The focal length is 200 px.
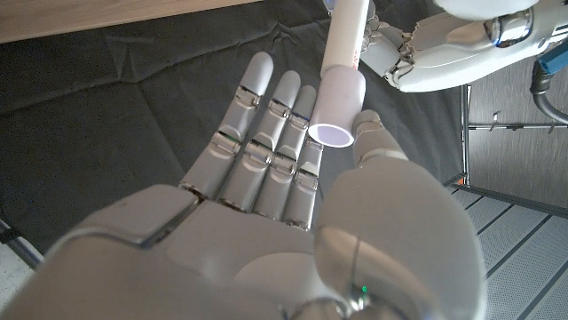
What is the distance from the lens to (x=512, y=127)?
4.800ft

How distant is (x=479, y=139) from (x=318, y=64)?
1.860 m

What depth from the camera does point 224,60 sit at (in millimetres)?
520

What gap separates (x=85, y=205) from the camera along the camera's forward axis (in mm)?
483

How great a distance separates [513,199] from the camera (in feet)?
4.893

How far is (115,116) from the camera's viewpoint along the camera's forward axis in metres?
0.468

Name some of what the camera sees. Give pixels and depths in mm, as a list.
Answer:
- connector [338,105]: 123 mm

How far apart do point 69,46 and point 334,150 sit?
709mm

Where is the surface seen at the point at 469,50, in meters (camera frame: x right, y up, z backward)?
(0.151, 0.089, -0.163)

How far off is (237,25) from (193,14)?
10.5cm

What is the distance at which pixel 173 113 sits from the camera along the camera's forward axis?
1.662 feet

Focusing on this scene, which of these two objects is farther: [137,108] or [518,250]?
[518,250]

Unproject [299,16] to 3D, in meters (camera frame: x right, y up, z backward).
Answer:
(0.035, 0.399, -0.565)

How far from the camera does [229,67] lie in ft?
1.731

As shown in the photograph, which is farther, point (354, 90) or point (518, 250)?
point (518, 250)

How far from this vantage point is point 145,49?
1.508ft

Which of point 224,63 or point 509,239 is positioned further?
point 509,239

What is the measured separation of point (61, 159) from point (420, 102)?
1.129 meters
